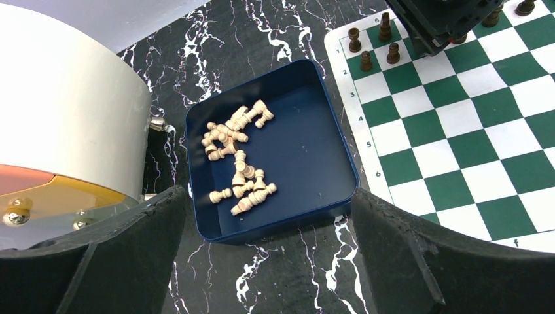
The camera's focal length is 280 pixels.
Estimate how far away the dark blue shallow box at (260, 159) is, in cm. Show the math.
Real size ≈ 19.8 cm
Opposite edges: (191, 185), (340, 130)
Size in the image = sqrt((340 - 191)^2 + (185 - 130)^2) = 159 px
Depth = focal length * real size / size in the image = 280 * 19.8 / 159 = 34.9 cm
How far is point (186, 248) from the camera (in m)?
0.377
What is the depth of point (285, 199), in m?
0.350
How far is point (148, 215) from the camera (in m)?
0.103
